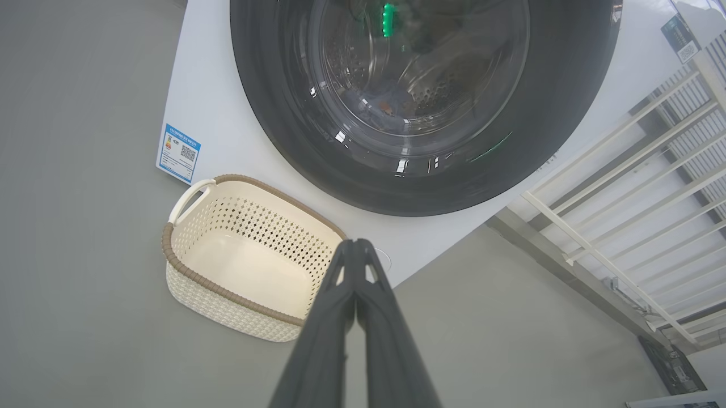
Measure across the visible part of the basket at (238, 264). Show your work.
Physical size ≈ 23.0 cm
Opposite edges: (212, 319), (275, 189)
Size in the image = sqrt((275 - 212)^2 + (319 - 189)^2) = 144 px
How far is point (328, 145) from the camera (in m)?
0.429
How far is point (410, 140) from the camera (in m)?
0.448
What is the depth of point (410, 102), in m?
0.428
